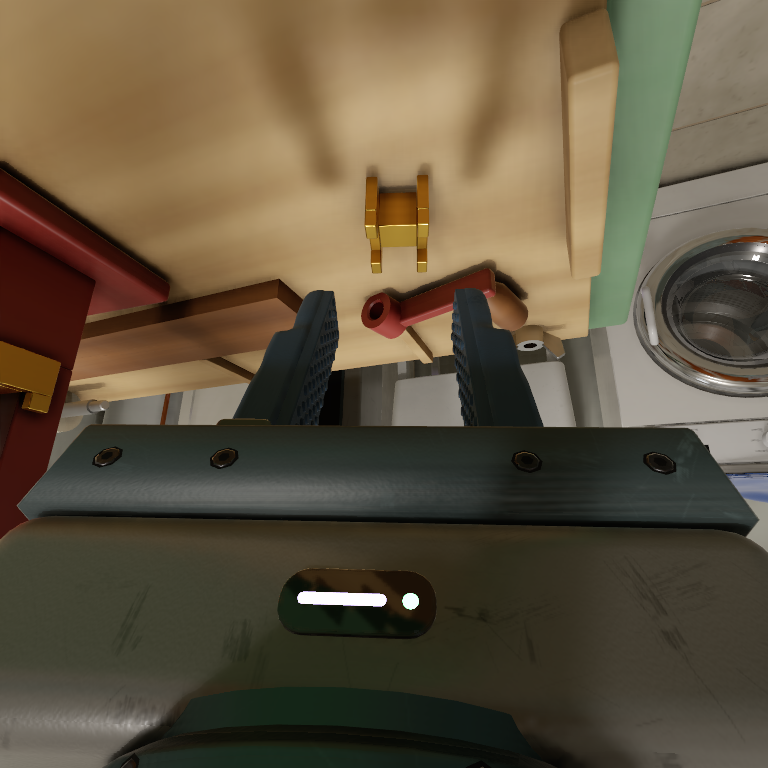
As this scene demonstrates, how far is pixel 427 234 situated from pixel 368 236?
0.023m

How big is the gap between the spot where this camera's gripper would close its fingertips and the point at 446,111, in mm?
68

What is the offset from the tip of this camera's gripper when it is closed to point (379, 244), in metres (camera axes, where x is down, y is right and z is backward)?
(-0.033, -0.006, -0.022)

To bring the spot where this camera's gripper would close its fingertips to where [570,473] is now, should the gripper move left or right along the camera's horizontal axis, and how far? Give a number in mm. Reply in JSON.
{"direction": "right", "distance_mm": 25}

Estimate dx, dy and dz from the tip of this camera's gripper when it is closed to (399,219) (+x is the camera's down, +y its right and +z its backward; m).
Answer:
(-0.039, 0.002, -0.011)

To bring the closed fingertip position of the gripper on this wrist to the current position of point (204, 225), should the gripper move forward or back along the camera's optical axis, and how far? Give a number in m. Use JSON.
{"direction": "forward", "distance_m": 0.036}

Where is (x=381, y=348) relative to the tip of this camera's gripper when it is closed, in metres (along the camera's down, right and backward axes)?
(-0.001, -0.006, -0.166)

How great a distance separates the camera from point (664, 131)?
0.162 m

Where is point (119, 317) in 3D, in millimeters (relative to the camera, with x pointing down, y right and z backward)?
(-43, -171, -283)

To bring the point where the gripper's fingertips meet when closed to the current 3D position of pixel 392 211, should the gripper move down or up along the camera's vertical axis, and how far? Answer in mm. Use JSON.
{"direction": "up", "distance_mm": 43}

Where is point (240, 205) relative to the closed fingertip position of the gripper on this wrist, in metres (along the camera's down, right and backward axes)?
(-0.050, -0.065, -0.024)

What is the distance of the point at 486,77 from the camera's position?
0.132 meters

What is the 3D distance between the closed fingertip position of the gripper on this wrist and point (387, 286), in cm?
8.8

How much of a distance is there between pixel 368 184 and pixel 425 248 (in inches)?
1.38

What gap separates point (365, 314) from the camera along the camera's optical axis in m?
0.254

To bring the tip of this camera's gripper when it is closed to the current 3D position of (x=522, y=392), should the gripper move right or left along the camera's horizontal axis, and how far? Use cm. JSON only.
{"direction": "right", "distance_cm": 2.9}

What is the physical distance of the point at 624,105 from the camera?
0.500 ft

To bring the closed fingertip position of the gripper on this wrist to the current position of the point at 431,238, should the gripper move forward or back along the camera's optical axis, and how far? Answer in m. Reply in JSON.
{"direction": "forward", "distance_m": 0.042}

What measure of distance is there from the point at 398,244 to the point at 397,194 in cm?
1.9

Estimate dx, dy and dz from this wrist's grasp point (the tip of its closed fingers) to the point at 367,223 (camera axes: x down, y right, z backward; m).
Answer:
(-0.033, -0.010, 0.000)
